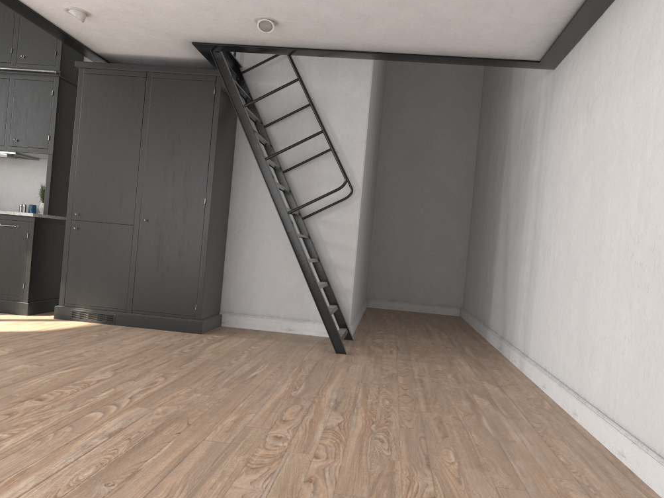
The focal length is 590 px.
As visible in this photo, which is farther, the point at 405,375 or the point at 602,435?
the point at 405,375

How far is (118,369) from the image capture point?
11.9ft

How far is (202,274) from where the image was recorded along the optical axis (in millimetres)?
5269

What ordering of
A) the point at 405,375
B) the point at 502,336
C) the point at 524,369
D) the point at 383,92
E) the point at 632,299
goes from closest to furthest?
1. the point at 632,299
2. the point at 405,375
3. the point at 524,369
4. the point at 502,336
5. the point at 383,92

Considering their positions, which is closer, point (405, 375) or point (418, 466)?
point (418, 466)

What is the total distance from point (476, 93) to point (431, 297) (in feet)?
10.7

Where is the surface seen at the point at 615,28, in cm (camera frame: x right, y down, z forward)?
(163, -127, 338)

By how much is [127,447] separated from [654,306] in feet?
7.54

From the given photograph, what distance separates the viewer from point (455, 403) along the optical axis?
351 cm

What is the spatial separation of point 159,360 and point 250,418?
54.0 inches

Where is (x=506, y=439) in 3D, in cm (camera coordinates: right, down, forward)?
(86, 94, 287)

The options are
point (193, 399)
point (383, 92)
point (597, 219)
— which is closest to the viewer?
point (193, 399)

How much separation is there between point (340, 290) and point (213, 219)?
4.59ft

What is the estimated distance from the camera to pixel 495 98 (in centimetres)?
773

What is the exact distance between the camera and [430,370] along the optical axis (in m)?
4.47

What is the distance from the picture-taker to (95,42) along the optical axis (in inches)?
201

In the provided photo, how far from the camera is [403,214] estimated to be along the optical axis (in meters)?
9.24

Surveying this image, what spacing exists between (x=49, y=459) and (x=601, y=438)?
2.53 metres

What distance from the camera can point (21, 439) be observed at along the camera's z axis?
7.60 ft

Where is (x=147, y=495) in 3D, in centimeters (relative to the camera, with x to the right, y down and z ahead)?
(-60, 81, 192)

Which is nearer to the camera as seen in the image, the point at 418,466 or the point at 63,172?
the point at 418,466

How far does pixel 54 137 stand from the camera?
5643 millimetres

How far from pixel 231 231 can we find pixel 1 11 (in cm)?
304
